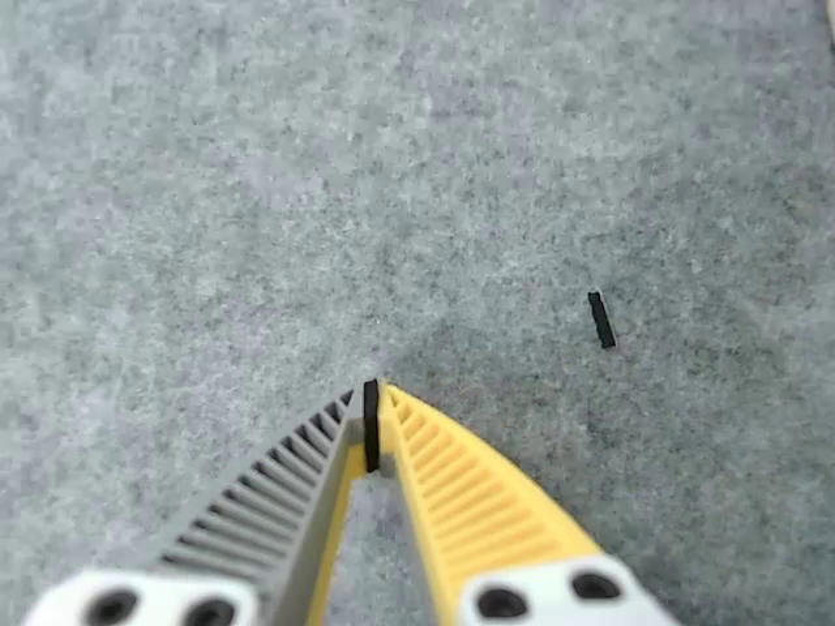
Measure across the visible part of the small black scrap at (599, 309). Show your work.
Physical span ≈ 1.3 cm
Edges: (593, 289), (610, 347)
Span in pixels = sqrt((610 - 593)^2 + (347 - 289)^2) = 60 px
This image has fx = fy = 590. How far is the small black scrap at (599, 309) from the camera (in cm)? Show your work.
Distance = focal length * physical span / span in pixels = 590 * 1.3 / 60 = 12.8 cm
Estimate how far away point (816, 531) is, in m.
0.125
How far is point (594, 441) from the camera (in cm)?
13.0
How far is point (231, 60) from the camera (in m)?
0.143
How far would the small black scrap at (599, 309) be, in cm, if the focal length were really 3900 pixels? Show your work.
Distance = focal length * physical span / span in pixels = 3900 * 1.3 / 60 = 84.5 cm
